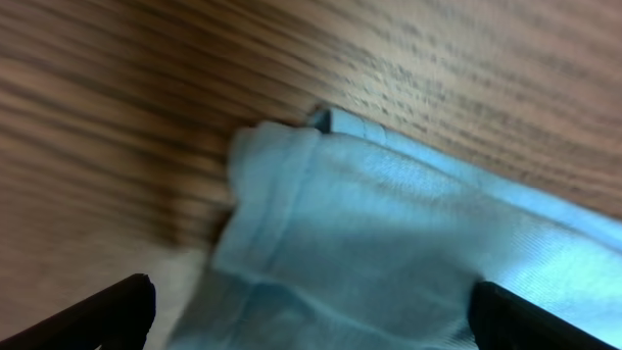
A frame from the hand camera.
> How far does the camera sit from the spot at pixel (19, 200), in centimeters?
~10.4 centimeters.
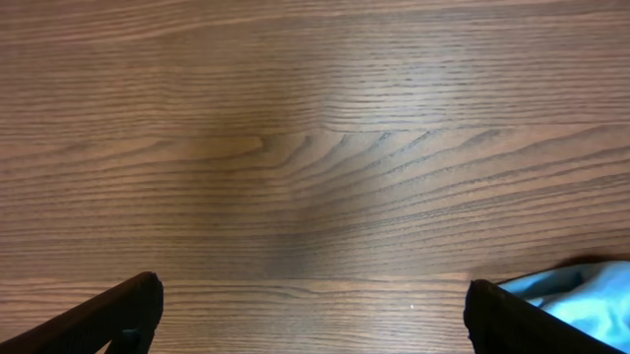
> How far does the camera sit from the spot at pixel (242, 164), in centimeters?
~26.0 centimeters.
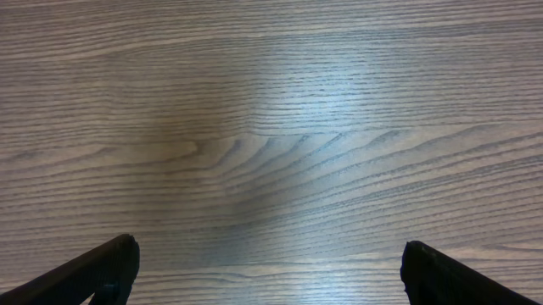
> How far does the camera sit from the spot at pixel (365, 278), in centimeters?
~27.0 centimeters.
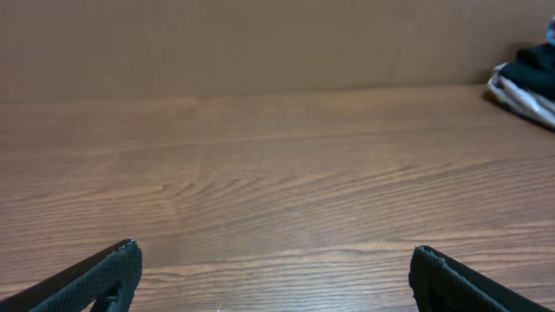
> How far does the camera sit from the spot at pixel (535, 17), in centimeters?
~58.3 centimeters.
